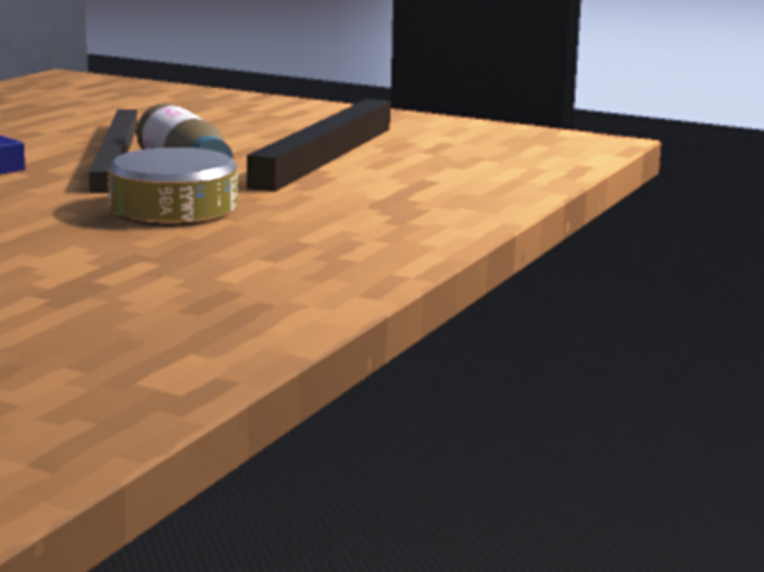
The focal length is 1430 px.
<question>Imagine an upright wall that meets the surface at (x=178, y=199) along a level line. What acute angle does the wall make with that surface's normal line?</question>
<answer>90°</answer>
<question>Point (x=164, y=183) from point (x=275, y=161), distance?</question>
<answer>0.117 metres</answer>
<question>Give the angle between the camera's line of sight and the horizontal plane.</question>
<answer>18°</answer>
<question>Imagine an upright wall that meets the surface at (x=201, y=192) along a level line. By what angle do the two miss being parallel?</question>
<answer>0°</answer>
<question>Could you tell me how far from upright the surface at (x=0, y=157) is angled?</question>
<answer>0°</answer>
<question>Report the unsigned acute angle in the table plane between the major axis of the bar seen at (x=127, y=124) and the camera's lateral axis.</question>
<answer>85°</answer>
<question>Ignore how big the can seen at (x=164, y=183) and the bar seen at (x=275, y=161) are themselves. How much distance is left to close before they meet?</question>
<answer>0.034 metres</answer>
